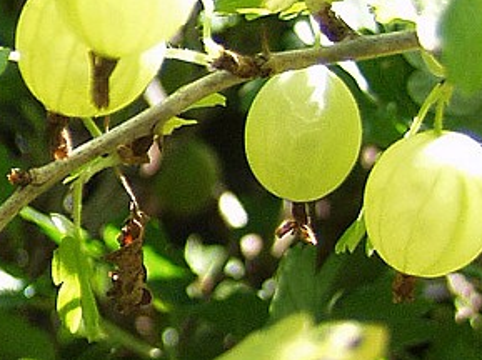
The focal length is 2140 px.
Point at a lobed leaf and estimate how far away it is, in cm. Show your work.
Location: (75, 287)
Edges: (65, 235), (85, 337)
Size in pixels = √((85 - 65)² + (337 - 235)²) = 104 px
Actual size ≈ 1.5 cm
Depth = focal length · actual size / size in pixels = 2140 · 1.5 / 104 = 30.9 cm
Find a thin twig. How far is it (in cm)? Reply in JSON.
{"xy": [134, 132], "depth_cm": 28.4}
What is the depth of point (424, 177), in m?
0.27
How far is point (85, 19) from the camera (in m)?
0.24
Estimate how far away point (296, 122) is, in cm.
29.0
